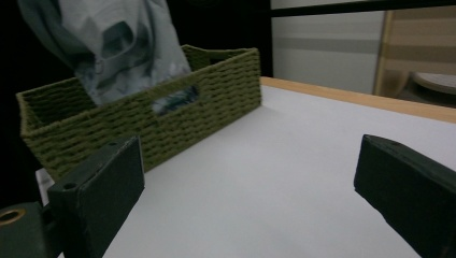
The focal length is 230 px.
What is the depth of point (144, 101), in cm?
33.0
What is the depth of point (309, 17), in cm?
148.5
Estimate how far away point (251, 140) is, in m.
0.391
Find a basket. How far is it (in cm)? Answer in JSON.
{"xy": [215, 96], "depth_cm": 41.0}
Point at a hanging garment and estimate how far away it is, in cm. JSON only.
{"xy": [118, 43], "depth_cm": 30.9}
